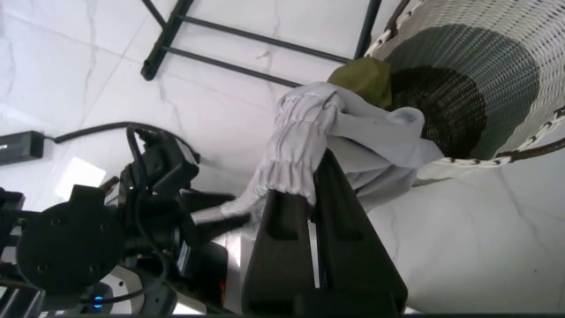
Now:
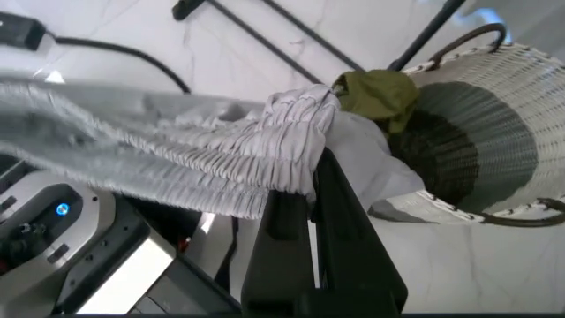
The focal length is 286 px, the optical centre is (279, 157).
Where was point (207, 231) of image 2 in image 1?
[238, 267]
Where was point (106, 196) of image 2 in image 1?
[130, 277]
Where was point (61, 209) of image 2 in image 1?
[97, 301]
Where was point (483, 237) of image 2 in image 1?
[516, 172]
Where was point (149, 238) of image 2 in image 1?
[179, 302]
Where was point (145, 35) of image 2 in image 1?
[127, 105]
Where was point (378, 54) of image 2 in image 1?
[343, 35]
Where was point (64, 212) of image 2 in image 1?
[100, 304]
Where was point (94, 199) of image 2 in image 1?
[121, 283]
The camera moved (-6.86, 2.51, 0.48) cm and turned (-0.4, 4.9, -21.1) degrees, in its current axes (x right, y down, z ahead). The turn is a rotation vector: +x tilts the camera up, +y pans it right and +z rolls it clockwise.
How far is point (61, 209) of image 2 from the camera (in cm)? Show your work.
In image 1: (97, 301)
Lens distortion: small
Corrected for the turn = (97, 301) rotated by (0.4, -4.9, 21.1) degrees = (18, 224)
Parallax in x = 18 − 61 = -43 px
Pixels from centre = 18 − 279 = -261 px
Depth = (focal length × move right − pixels from centre × move ahead) / parallax = (286 × (-6.86) − (-261) × 0.48) / (-43) = (-1961.96 − (-125.28)) / (-43) = -1836.68 / (-43) = 42.7 cm
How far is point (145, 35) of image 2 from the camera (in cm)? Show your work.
In image 1: (127, 105)
Lens distortion: small
Corrected for the turn = (127, 105) rotated by (0.4, -4.9, 21.1) degrees = (126, 42)
Parallax in x = 126 − 145 = -19 px
Pixels from centre = 126 − 279 = -153 px
Depth = (focal length × move right − pixels from centre × move ahead) / parallax = (286 × (-6.86) − (-153) × 0.48) / (-19) = (-1961.96 − (-73.44)) / (-19) = -1888.52 / (-19) = 99.4 cm
